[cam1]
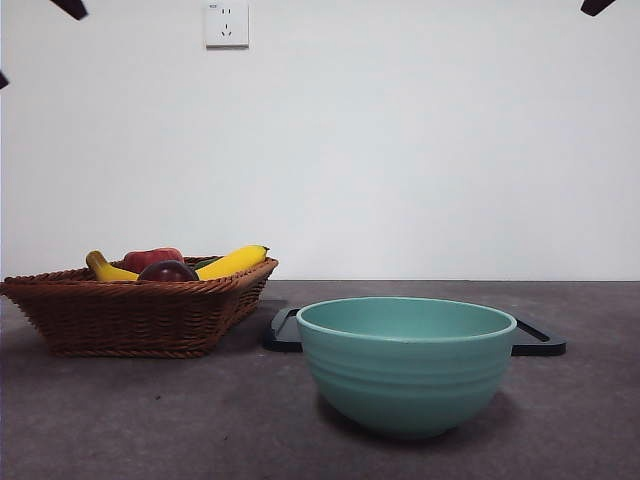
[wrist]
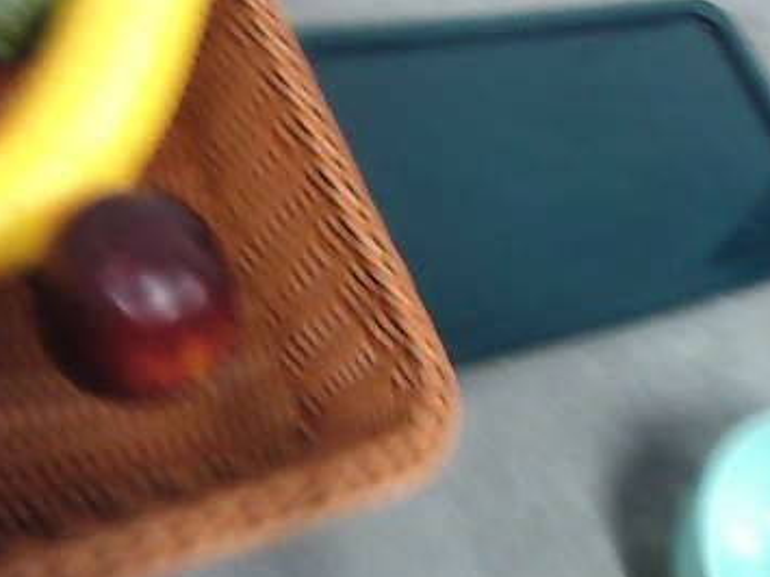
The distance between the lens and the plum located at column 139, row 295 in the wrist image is 28.7 cm.
